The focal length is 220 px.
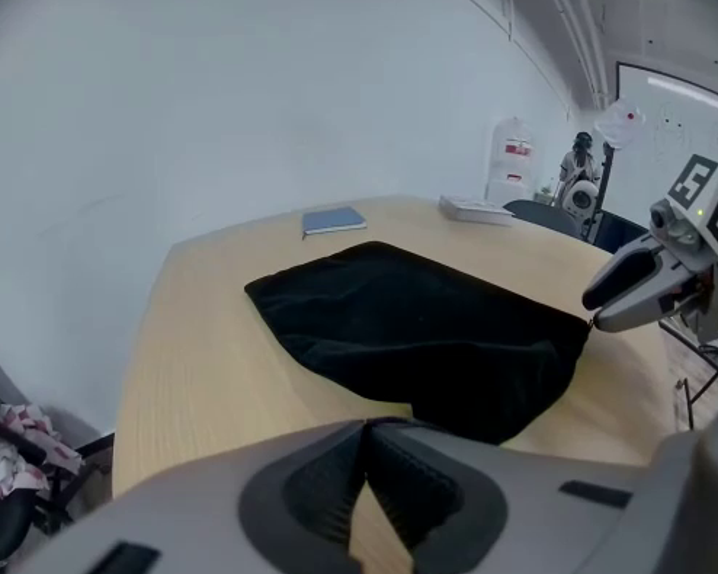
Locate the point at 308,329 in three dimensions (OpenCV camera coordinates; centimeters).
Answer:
(-4.9, 4.0, 20.5)

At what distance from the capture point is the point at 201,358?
0.18 meters

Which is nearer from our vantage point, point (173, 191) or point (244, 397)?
point (244, 397)

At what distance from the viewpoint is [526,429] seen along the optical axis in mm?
119

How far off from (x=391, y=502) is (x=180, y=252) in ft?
2.25

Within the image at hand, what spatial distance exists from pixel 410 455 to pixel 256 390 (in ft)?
0.43

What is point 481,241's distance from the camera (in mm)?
434

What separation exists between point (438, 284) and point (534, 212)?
1.10 meters

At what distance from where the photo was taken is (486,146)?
135.1 cm

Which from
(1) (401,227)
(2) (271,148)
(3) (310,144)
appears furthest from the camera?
(3) (310,144)

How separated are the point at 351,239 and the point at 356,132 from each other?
0.66 m

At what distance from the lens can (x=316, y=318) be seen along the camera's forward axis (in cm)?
21.7

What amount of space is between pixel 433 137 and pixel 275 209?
3.063 feet

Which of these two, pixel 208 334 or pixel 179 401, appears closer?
pixel 179 401

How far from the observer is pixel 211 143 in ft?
1.86

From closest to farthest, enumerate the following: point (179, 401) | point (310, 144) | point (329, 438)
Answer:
1. point (329, 438)
2. point (179, 401)
3. point (310, 144)

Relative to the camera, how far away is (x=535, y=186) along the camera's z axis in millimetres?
1427

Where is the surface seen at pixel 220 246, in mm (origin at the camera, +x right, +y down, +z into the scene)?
(-341, -107, 493)

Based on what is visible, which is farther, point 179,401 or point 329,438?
point 179,401

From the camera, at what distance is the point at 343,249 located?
1.311ft

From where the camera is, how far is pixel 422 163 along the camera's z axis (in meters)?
1.09

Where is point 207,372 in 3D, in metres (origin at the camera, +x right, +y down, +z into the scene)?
(-0.136, 0.073, 0.162)

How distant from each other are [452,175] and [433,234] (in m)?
1.08
